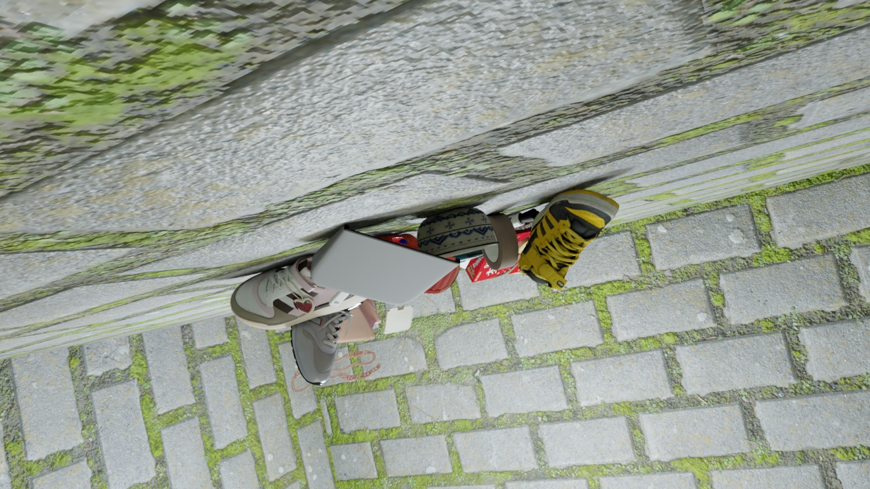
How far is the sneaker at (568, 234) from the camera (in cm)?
98.7
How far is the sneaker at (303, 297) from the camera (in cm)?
107.2
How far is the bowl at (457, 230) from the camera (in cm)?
87.5
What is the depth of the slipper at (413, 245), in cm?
103.3
